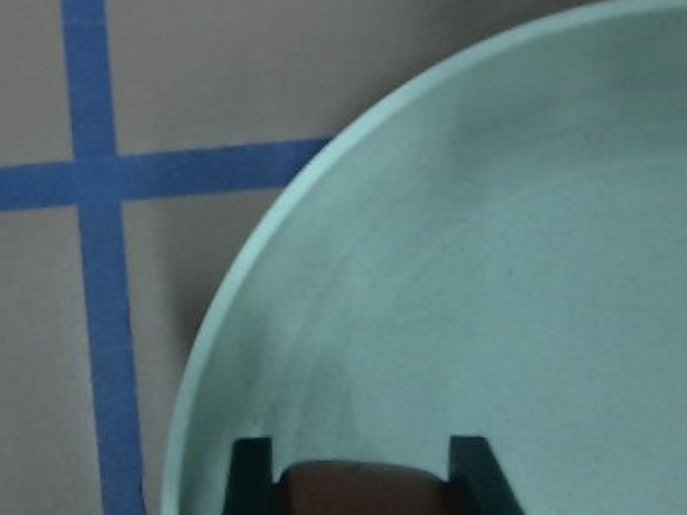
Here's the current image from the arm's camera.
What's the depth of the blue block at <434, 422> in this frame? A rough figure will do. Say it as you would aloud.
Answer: Not in the image
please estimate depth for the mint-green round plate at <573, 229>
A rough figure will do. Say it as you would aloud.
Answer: Seventeen centimetres
